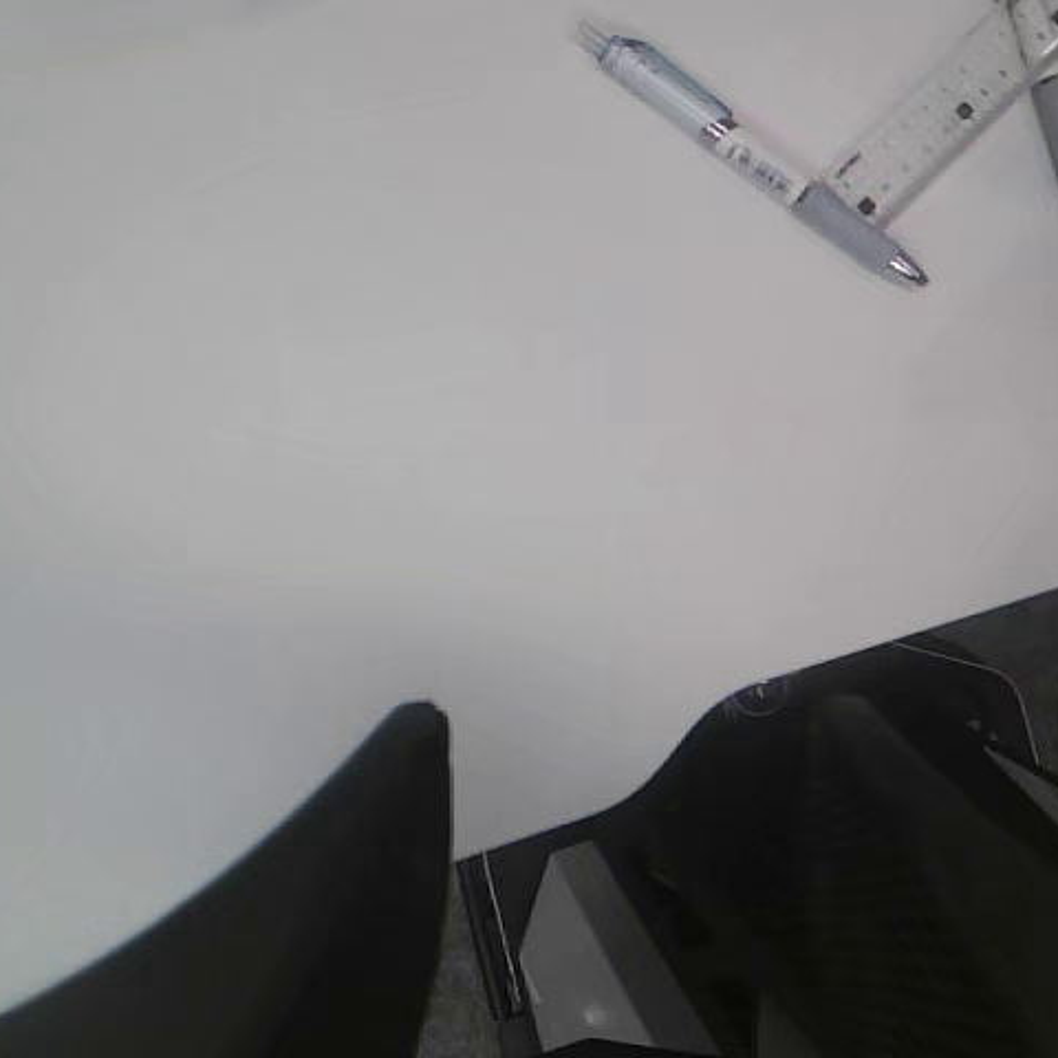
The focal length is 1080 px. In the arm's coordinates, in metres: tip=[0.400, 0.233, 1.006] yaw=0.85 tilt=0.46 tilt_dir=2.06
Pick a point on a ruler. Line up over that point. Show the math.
Ruler: pixel (1023, 38)
Going straight down, the gripper lands at: (493, 633)
Gap right in the picture ~ 0.188 m
Gap up in the picture ~ 0.215 m
Picture right, in the arm's axes = (cos(yaw), sin(yaw)) = (cos(0.85), sin(0.85)) = (0.660, 0.751)
Picture up, in the arm's axes = (-sin(yaw), cos(yaw)) = (-0.751, 0.660)
Move = gap right * picture right + gap up * picture up = 0.188 * (0.660, 0.751) + 0.215 * (-0.751, 0.660) = (-0.037, 0.283) m
Goal = tip + move = (0.400, 0.233) + (-0.037, 0.283) = (0.363, 0.516) m
Length of the move = sqrt((-0.037)**2 + 0.283**2) = 0.285 m
Lined up already (within 0.02 m)? 0.285 >= 0.02, so no
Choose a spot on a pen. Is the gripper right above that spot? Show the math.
Pen: pixel (633, 65)
Going straight down, the gripper lands at: (493, 633)
Gap right in the picture ~ 0.043 m
Gap up in the picture ~ 0.192 m
Picture right, in the arm's axes = (cos(yaw), sin(yaw)) = (cos(0.85), sin(0.85)) = (0.660, 0.751)
Picture up, in the arm's axes = (-sin(yaw), cos(yaw)) = (-0.751, 0.660)
Move = gap right * picture right + gap up * picture up = 0.043 * (0.660, 0.751) + 0.192 * (-0.751, 0.660) = (-0.116, 0.159) m
Goal = tip + move = (0.400, 0.233) + (-0.116, 0.159) = (0.284, 0.392) m
Length of the move = sqrt((-0.116)**2 + 0.159**2) = 0.197 m
Lined up (within 0.02 m)? 0.197 >= 0.02, so no
